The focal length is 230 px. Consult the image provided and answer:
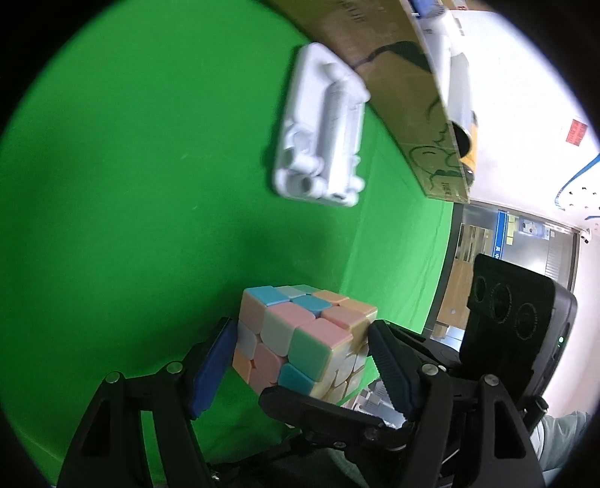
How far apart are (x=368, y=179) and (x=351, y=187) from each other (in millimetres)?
57

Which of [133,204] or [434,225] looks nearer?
[133,204]

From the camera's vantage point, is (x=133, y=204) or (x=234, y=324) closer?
(x=133, y=204)

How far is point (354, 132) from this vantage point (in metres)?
0.13

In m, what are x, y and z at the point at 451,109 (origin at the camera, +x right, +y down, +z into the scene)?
(0.143, -0.142, 0.152)

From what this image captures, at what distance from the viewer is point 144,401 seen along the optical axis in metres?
0.05

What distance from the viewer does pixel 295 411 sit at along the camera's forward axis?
0.07 metres

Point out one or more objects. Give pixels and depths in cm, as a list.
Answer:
- long cardboard box (405,86): 12.0 cm
- pastel puzzle cube (303,342): 8.5 cm
- white plastic phone stand (322,131): 11.4 cm

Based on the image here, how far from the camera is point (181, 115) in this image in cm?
7.1

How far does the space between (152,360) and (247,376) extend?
0.05 m

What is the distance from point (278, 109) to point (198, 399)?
136 millimetres

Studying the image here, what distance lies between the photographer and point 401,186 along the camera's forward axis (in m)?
0.25

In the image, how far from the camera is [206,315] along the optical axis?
105 mm

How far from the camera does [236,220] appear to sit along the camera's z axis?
0.348 ft

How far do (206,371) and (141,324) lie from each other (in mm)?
38

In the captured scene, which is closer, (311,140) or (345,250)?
(311,140)

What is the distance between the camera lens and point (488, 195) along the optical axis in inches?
60.57

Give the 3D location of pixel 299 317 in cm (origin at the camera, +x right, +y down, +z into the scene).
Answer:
(-0.1, 2.5, 9.6)
